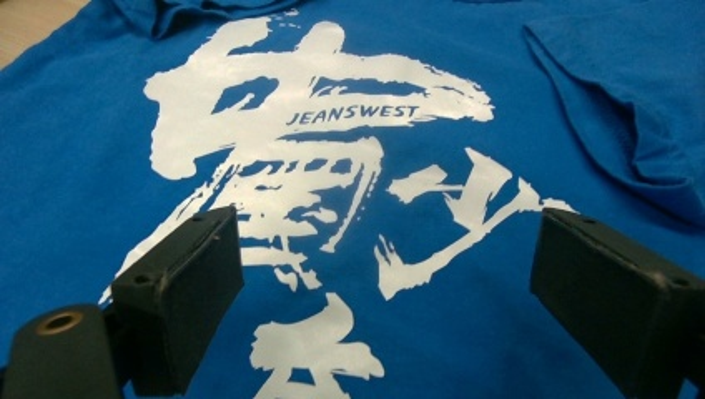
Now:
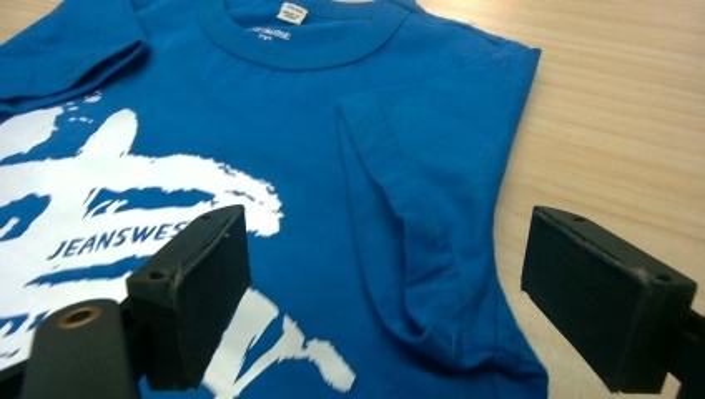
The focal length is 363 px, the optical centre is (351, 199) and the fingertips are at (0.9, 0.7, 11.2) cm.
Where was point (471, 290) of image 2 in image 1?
[701, 167]
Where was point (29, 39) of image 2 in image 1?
out of view
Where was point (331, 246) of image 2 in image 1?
[548, 131]
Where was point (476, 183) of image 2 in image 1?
[689, 86]
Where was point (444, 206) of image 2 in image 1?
[657, 106]
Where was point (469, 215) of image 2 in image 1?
[686, 111]
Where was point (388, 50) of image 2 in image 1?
out of view
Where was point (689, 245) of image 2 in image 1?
out of view
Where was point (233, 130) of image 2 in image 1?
[431, 41]
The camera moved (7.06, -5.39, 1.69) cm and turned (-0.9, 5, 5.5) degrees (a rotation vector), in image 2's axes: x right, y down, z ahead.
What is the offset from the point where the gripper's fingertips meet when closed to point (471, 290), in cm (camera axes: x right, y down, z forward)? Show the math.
Match in image 1: (701, 167)
Lens distortion: small
Without the rotation = (701, 167) rotated by (0.9, -5, -5.5) degrees = (641, 134)
Shift in x = 641 - 471 = 170 px
Pixels from centre = 641 - 351 = 290 px
Depth = (focal length * move right - pixels from centre * move ahead) / shift = (363 * 7.06 - 290 * 1.69) / 170 = (2562.78 - 490.1) / 170 = 2072.68 / 170 = 12.2 cm
Right of the camera = (x - centre x) * depth / focal length = (471 - 351) * 12.2 / 363 = 4.0 cm
Down from the camera = (y - centre y) * depth / focal length = (290 - 199) * 12.2 / 363 = 3.1 cm
Offset = (right, down, depth) - fingertips = (4.0, 3.1, 12.2) - (0.9, 0.7, 11.2) = (3.1, 2.4, 1.0) cm
Between the fingers? no
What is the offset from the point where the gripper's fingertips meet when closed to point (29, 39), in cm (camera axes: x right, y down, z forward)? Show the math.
Match in image 1: out of view, so can't triangulate
Depth by eye ≈ 20.4 cm
Right of the camera ≈ -18.3 cm
Down from the camera ≈ -9.1 cm
Offset = (right, down, depth) - fingertips = (-18.3, -9.1, 20.4) - (0.9, 0.7, 11.2) = (-19.2, -9.8, 9.2) cm
Between the fingers? no
